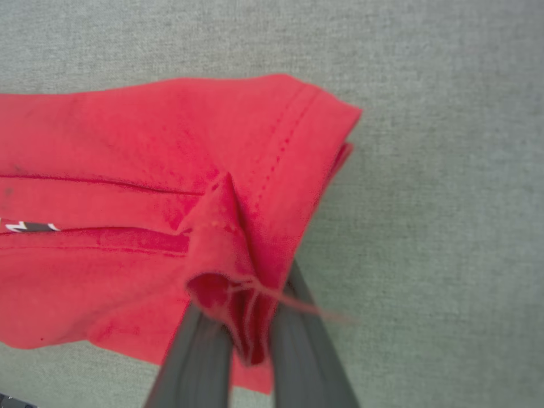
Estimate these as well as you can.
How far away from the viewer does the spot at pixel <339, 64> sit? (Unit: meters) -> About 0.123 m.
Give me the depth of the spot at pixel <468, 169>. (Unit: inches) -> The camera is 4.6 in from the spot at pixel <468, 169>.
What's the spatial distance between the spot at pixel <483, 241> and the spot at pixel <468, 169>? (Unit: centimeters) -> 3.0 cm or so.
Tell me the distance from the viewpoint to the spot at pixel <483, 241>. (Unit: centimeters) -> 11.6 cm or so.
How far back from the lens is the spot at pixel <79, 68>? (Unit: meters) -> Somewhere near 0.134 m.
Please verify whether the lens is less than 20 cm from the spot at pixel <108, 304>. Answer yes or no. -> yes
